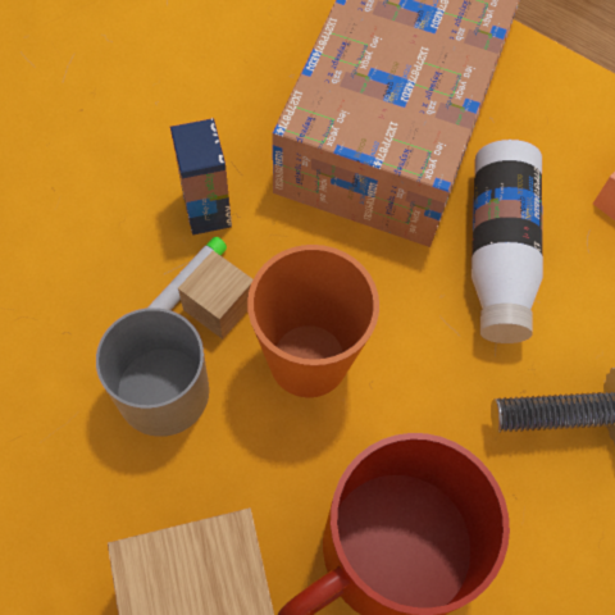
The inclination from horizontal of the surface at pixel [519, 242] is 7 deg.
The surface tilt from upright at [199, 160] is 88 deg.
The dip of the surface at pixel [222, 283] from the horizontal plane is 0 deg.
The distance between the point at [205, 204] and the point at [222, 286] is 54 mm.
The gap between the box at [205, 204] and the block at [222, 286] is 30 mm.
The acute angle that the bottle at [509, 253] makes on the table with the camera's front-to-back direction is 2 deg.
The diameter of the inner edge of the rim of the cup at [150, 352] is 54 mm.
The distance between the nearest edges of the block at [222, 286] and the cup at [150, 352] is 20 mm.
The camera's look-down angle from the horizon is 66 deg.
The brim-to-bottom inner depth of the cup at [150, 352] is 55 mm.
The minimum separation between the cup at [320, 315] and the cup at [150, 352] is 29 mm.
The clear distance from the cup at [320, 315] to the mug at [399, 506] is 45 mm.
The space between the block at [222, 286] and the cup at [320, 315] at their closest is 22 mm.
